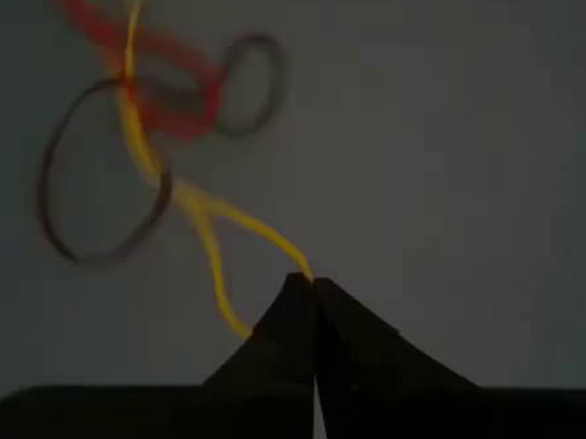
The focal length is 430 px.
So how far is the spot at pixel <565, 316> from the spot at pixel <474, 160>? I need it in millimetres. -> Around 144 millimetres, point to point.
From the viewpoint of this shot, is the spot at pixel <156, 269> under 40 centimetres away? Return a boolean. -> True
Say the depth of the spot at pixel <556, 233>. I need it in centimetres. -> About 28 centimetres from the camera.
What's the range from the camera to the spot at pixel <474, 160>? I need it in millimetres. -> Looks like 248 millimetres.
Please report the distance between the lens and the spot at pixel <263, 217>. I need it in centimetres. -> It's about 20 centimetres away.
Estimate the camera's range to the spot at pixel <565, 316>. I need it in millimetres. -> Looks like 303 millimetres.
